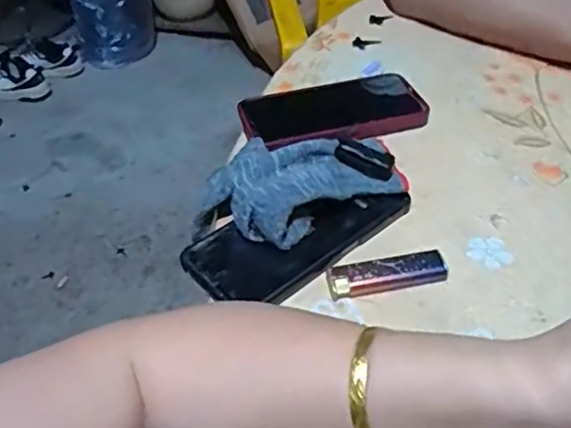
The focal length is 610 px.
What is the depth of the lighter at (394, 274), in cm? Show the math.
Edges: (327, 283), (445, 264)
True size ~ 8.0 cm
Size in the image = sqrt((445 - 327)**2 + (283 - 264)**2) = 120 px
Depth = focal length * true size / size in the image = 610 * 8.0 / 120 = 40.7 cm
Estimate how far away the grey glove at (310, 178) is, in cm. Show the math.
Edges: (206, 192), (406, 190)
True size ~ 14.8 cm
Size in the image = sqrt((406 - 206)**2 + (192 - 190)**2) = 200 px
Depth = focal length * true size / size in the image = 610 * 14.8 / 200 = 45.1 cm
